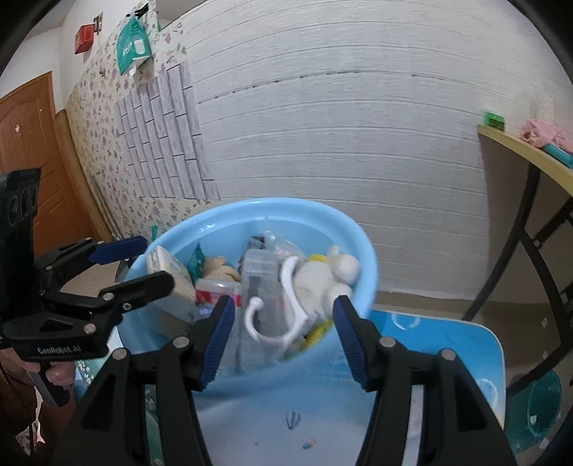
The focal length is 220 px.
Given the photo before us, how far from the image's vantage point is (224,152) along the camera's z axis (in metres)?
0.719

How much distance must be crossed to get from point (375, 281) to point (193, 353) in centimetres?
12.8

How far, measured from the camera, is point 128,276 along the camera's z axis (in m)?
0.191

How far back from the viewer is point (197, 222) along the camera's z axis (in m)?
0.286

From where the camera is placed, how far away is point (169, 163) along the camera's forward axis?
33.38 inches

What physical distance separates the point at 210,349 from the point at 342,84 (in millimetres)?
617

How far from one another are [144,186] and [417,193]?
1.264m

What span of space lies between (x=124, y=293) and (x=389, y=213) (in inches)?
26.75

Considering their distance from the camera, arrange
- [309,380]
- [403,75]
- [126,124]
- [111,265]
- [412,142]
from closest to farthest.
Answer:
[309,380], [403,75], [412,142], [126,124], [111,265]

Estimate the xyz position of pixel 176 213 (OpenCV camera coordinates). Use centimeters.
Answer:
(-55.9, -14.5, 103.7)

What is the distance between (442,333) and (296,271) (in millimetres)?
185

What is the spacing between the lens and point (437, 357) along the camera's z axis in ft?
0.200

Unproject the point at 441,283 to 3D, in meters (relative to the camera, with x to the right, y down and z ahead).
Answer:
(0.605, 0.161, 0.681)

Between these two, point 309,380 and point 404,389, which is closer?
point 404,389

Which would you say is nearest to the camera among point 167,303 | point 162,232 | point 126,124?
point 167,303

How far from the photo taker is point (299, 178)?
2.225ft

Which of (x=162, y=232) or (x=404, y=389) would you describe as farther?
(x=162, y=232)

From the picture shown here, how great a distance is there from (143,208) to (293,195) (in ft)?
3.239

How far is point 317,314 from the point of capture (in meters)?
0.170

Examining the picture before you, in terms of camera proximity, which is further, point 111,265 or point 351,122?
point 111,265

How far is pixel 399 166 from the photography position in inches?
20.75

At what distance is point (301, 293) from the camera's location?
0.180m

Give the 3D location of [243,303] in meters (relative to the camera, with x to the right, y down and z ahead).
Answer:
(-0.031, 0.047, 0.162)
